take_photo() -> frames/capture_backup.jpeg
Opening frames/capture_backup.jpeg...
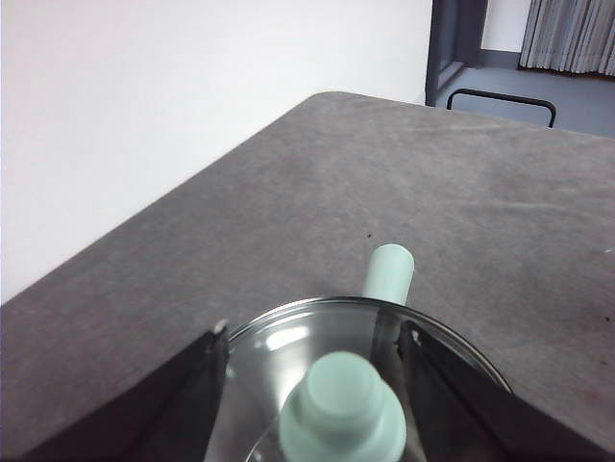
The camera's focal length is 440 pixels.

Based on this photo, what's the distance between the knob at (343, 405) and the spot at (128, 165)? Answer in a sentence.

Measured point to point, the knob at (343, 405) and the spot at (128, 165) are 47.1 centimeters apart.

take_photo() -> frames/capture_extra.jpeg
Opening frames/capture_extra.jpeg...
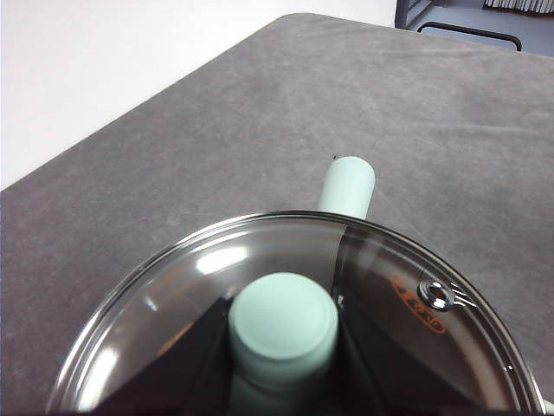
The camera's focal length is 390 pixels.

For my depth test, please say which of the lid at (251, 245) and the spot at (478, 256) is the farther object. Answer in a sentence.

Between the lid at (251, 245) and the spot at (478, 256), the more distant from the lens is the spot at (478, 256).

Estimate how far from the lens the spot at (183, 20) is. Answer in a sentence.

The distance from the camera to the spot at (183, 20) is 55.3 centimeters.

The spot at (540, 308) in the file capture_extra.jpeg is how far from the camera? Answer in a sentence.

The z-distance from the camera to the spot at (540, 308) in the file capture_extra.jpeg is 30.5 centimeters.

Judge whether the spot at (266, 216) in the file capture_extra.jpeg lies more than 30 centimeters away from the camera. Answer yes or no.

No.

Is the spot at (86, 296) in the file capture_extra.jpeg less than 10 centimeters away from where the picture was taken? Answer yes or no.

No.

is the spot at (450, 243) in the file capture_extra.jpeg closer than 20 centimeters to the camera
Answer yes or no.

No.

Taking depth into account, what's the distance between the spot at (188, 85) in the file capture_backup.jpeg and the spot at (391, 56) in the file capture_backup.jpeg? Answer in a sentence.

Taking depth into account, the spot at (188, 85) in the file capture_backup.jpeg and the spot at (391, 56) in the file capture_backup.jpeg are 67.0 centimeters apart.

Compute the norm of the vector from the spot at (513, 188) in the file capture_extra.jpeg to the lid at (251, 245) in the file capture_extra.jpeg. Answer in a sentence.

The lid at (251, 245) in the file capture_extra.jpeg lies at a distance from the spot at (513, 188) in the file capture_extra.jpeg of about 32.5 centimeters.

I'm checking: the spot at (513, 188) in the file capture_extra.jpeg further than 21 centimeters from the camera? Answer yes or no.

Yes.

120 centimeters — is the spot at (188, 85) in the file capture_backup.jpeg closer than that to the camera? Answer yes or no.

Yes.

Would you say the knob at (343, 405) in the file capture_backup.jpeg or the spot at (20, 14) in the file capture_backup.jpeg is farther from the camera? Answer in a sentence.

Between the knob at (343, 405) in the file capture_backup.jpeg and the spot at (20, 14) in the file capture_backup.jpeg, the one lying at greater depth is the spot at (20, 14) in the file capture_backup.jpeg.

